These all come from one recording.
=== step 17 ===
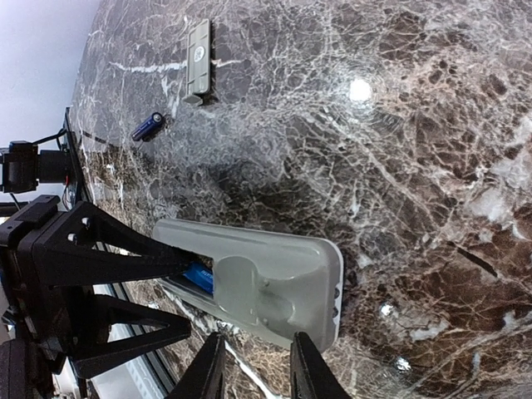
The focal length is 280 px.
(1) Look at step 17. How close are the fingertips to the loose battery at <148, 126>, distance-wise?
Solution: 0.177 m.
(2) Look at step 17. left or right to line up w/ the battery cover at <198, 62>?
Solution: Left.
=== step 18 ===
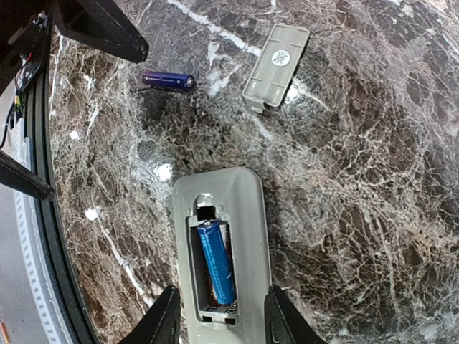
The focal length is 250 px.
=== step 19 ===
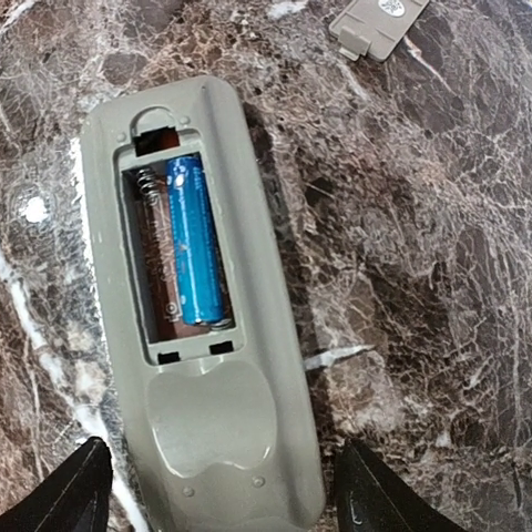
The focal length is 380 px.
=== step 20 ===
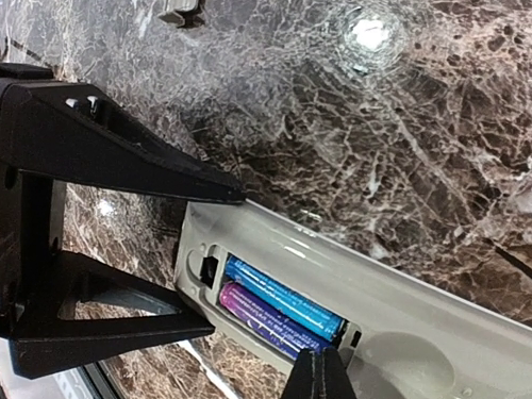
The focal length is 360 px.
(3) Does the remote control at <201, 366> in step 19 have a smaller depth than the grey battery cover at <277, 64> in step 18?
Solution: Yes.
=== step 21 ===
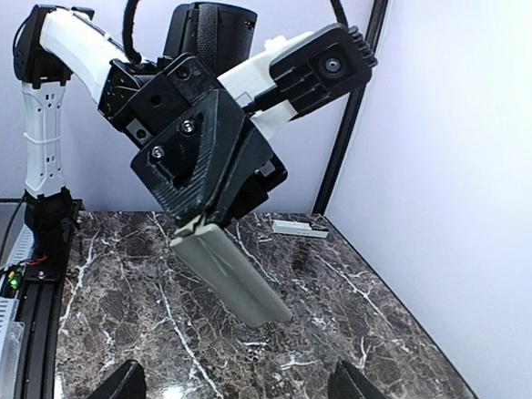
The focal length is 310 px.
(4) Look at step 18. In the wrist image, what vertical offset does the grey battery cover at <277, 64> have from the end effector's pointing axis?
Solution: Up 0.087 m.
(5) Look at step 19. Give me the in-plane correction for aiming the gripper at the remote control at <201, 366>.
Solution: Left 0.006 m and up 0.030 m.
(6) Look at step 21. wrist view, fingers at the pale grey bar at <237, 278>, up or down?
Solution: Up.
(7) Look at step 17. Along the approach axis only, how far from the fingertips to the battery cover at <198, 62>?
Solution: 0.129 m.
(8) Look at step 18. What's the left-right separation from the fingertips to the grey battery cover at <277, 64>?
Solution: Right 0.031 m.
